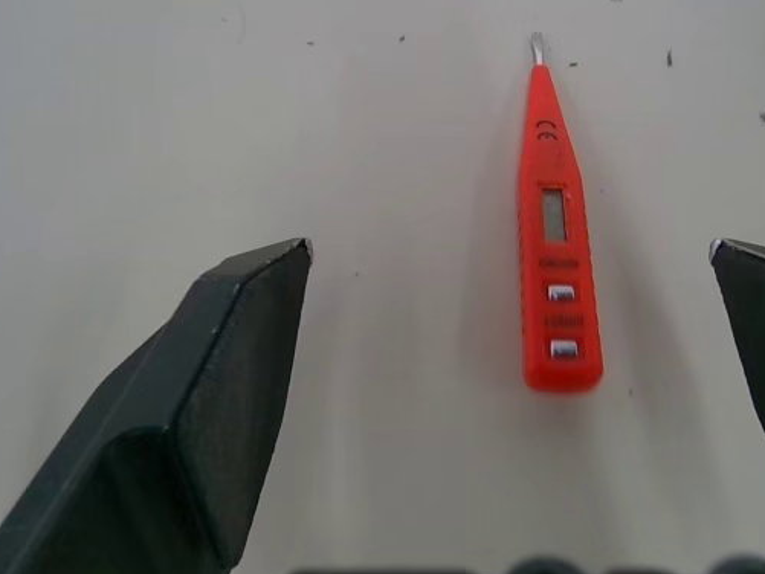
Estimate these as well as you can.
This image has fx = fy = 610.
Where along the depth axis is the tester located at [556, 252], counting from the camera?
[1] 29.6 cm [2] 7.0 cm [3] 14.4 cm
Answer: 3
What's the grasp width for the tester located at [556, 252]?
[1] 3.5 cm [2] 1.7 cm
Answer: 2
